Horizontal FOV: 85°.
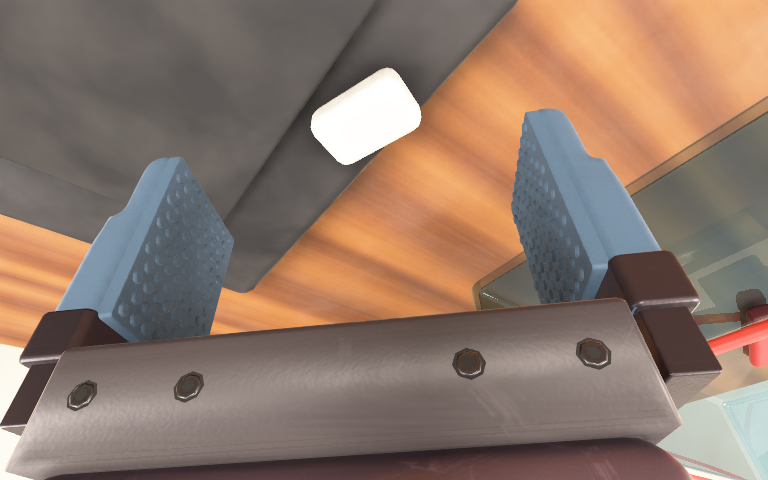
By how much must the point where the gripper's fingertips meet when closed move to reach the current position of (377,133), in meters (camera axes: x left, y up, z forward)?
(-0.005, 0.022, 0.024)

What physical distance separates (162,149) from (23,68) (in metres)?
0.048

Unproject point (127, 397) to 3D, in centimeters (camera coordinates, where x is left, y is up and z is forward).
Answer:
(4.0, -2.5, 6.6)

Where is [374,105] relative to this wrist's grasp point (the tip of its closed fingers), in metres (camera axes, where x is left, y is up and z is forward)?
(-0.004, 0.029, 0.016)

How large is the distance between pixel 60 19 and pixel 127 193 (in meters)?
0.075

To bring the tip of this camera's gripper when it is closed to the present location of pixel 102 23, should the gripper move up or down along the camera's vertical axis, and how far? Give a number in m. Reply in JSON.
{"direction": "up", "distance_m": 0.051}

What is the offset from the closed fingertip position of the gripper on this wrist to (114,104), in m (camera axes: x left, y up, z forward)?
(0.090, 0.032, 0.023)

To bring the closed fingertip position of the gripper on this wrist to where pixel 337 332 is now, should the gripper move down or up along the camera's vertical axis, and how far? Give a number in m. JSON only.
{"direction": "down", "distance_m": 0.032}

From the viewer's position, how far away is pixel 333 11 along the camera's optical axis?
0.431 feet

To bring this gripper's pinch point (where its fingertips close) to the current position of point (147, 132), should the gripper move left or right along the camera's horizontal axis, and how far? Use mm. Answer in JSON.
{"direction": "left", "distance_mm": 84}

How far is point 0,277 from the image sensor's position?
0.898ft

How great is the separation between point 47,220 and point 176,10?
0.452ft

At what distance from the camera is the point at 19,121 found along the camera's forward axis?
15.8 centimetres

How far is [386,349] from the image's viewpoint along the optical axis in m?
0.065

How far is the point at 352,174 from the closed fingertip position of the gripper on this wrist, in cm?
6.0

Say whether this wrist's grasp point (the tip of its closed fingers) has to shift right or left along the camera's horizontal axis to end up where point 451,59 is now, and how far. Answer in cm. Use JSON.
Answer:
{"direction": "right", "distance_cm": 3.1}

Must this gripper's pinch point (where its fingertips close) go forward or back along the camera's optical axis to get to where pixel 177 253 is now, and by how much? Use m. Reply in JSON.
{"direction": "back", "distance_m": 0.018}

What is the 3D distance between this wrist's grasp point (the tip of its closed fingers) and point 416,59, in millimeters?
53

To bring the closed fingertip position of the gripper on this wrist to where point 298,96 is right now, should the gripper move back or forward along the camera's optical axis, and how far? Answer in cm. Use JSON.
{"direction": "forward", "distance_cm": 2.3}

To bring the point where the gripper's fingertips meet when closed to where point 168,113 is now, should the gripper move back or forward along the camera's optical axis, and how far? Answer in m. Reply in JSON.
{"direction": "forward", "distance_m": 0.027}
